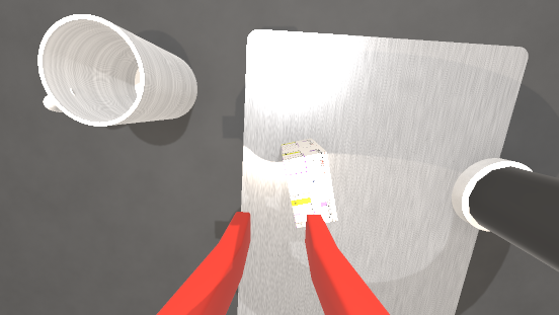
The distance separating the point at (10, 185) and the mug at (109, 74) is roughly 0.230 m.
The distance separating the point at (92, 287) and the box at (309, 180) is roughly 0.365 m.
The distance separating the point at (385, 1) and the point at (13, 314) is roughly 0.659 m.
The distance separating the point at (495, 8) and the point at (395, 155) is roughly 0.185 m.
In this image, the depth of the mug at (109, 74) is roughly 0.229 m.
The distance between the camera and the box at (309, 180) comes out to 0.202 m.
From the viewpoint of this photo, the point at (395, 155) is 0.293 m away.
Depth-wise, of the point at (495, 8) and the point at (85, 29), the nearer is the point at (85, 29).
